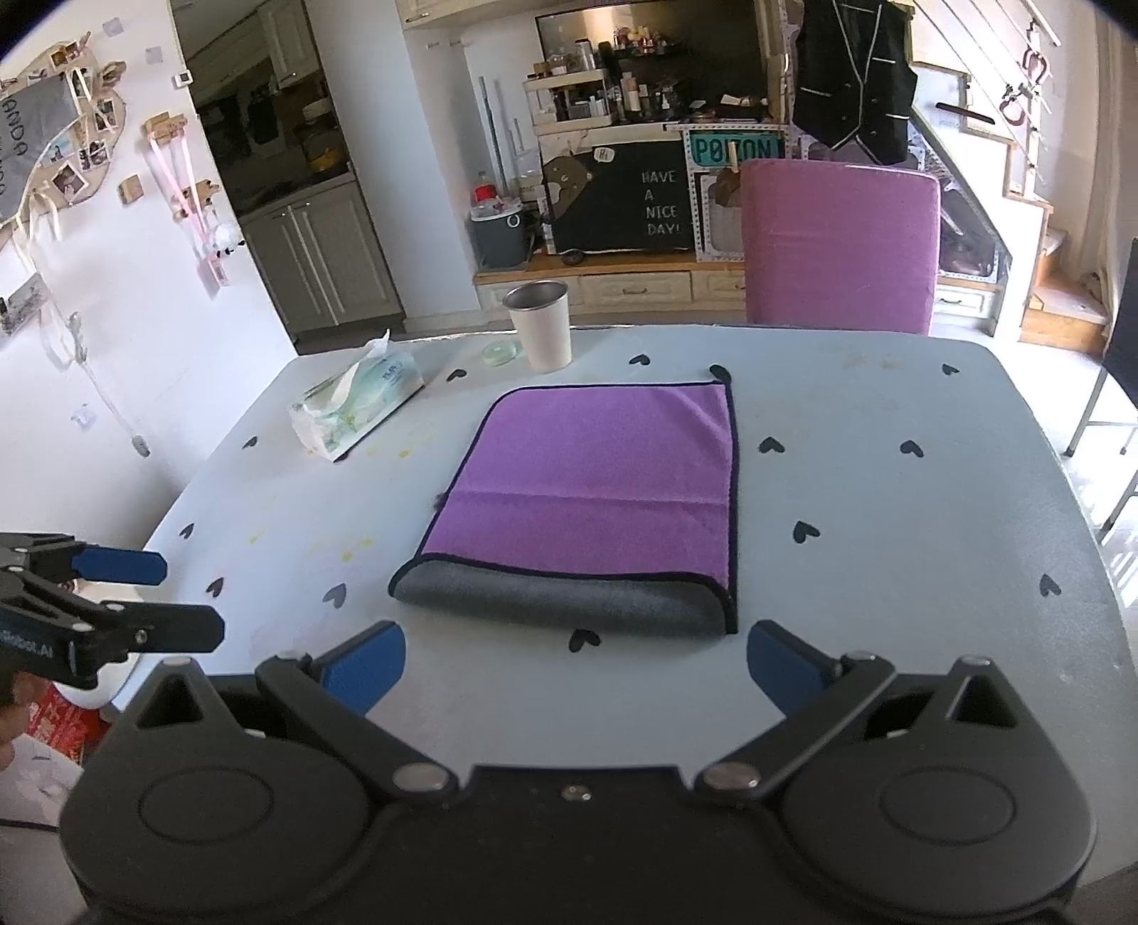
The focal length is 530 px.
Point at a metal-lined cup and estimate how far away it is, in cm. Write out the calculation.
Pixel: (539, 307)
Endpoints: (519, 336), (568, 314)
Apparent size = √((568 − 519)² + (336 − 314)²) = 54 px
Real size ≈ 6.8 cm
Distance from the camera = focal length × real size / apparent size = 530 × 6.8 / 54 = 66.7 cm
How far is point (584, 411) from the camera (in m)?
0.608
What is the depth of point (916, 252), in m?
1.509
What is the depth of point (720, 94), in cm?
175.7
